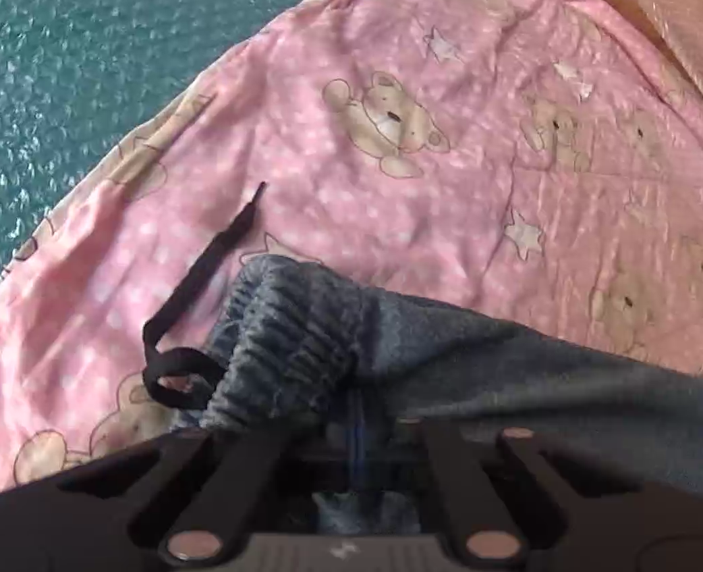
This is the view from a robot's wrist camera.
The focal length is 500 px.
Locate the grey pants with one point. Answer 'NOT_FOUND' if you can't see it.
x=511, y=361
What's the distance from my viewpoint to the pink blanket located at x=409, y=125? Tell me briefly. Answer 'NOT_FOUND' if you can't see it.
Close to 0.233 m.
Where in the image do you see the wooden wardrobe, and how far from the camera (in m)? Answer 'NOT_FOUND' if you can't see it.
NOT_FOUND
